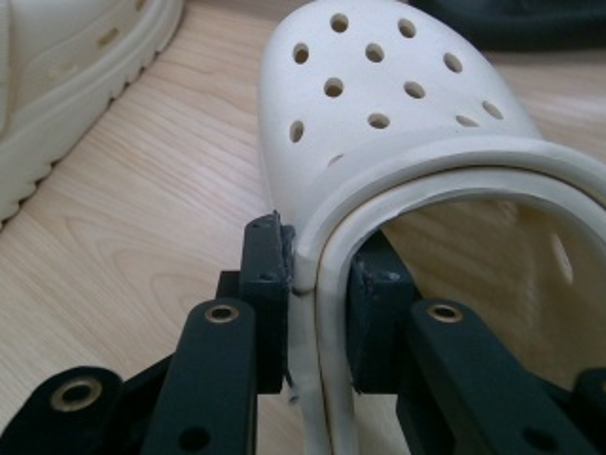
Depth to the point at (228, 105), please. 25.2 cm.
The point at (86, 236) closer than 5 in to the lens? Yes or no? No.
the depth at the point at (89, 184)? 24.6 cm.
